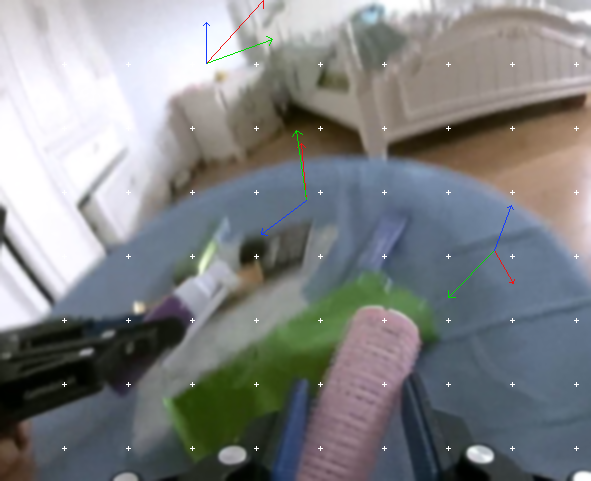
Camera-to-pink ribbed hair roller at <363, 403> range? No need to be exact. 103mm
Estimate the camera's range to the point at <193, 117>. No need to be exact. 2618mm
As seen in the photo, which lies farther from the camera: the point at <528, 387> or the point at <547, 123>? The point at <547, 123>
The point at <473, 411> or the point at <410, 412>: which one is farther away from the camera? The point at <473, 411>
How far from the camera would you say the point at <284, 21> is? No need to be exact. 2937mm
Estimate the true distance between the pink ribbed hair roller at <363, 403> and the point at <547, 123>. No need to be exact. 2228mm
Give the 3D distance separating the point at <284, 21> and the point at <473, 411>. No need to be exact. 3543mm
